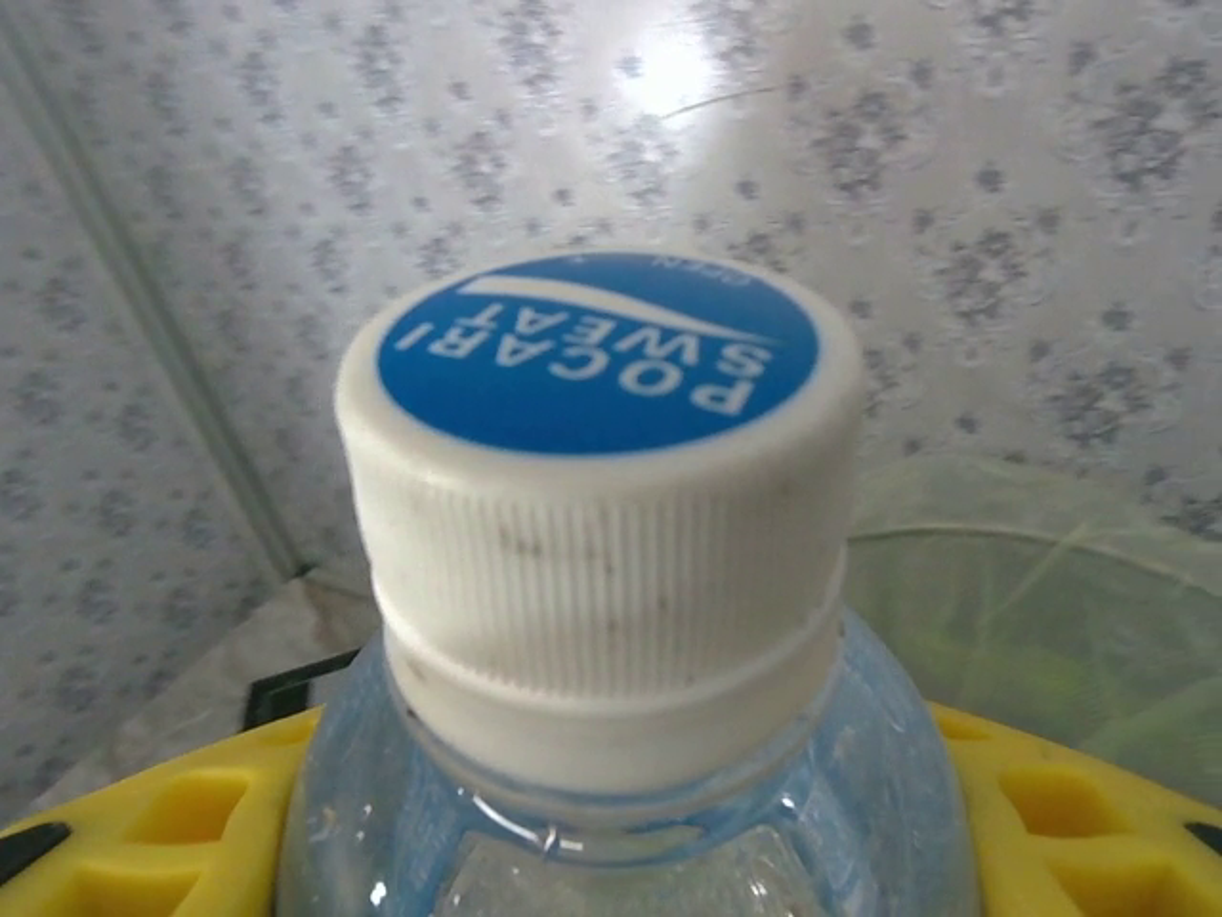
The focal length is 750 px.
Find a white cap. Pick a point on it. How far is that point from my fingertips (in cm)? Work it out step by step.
Where the fingertips would meet: pixel (622, 741), depth: about 9.3 cm
White cap: pixel (600, 444), depth: about 5.3 cm
Ahead = object depth - fingertip depth = 5.3 - 9.3 = -4.0 cm
Right of the fingertips: about -0.2 cm
Down from the fingertips: about -3.6 cm
Straight-line distance = sqrt(ahead^2 + right^2 + down^2) = sqrt((-4.0)^2 + (-0.2)^2 + (-3.6)^2) = 5.4 cm
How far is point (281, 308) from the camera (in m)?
0.644
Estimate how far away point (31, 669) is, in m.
0.682
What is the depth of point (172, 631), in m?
0.790
